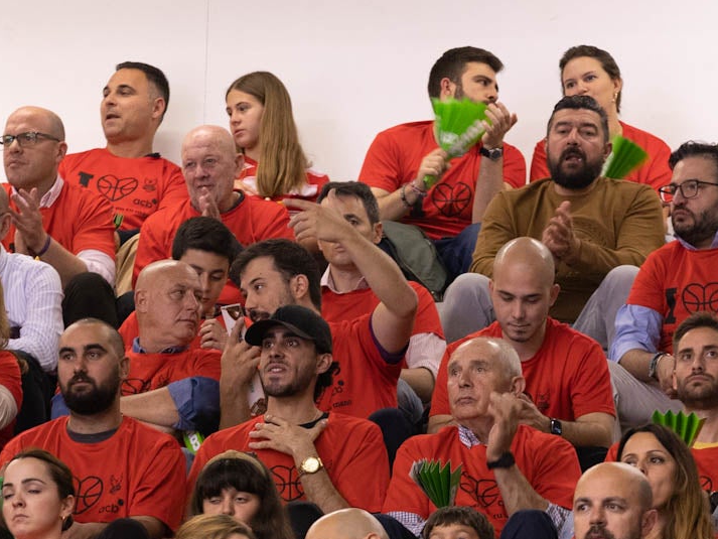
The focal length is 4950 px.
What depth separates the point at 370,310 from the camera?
45.6 feet

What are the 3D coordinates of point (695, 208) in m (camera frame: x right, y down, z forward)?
(0.93, -0.17, 13.69)

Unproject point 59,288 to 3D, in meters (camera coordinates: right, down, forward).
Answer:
(-0.86, 0.06, 14.28)

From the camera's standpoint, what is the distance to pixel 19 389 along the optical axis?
13.4m

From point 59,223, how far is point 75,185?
17.5 inches

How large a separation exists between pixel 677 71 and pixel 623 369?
4250 millimetres

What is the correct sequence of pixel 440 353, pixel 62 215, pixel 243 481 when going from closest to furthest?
pixel 243 481 → pixel 440 353 → pixel 62 215

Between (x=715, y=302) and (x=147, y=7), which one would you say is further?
(x=147, y=7)

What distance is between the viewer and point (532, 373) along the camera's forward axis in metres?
13.0

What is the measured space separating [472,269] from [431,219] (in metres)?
0.91

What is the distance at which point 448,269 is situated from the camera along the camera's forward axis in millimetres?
15440

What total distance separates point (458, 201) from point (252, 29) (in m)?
2.47

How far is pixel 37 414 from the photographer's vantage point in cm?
1344

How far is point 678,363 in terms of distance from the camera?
1236cm

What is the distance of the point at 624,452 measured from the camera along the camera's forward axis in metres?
11.2

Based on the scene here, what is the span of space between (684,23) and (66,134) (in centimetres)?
234

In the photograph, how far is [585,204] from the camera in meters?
14.8

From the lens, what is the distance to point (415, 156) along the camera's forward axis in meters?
16.6

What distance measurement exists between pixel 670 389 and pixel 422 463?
0.74m

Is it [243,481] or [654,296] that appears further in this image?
[654,296]

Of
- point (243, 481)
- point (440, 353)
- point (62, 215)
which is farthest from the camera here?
point (62, 215)

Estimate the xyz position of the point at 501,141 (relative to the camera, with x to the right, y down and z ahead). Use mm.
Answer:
(452, -405, 15665)

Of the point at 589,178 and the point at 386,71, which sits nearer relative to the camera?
the point at 589,178
